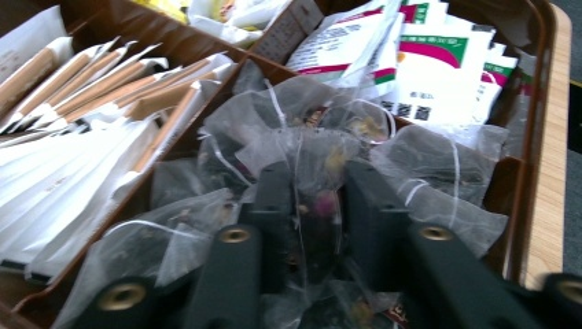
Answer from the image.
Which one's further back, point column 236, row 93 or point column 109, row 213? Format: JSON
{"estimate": "point column 236, row 93"}
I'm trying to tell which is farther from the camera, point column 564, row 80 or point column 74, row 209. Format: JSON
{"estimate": "point column 564, row 80"}
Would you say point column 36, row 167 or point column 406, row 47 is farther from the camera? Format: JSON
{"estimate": "point column 406, row 47"}
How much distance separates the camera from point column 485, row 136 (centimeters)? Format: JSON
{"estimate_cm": 12.3}
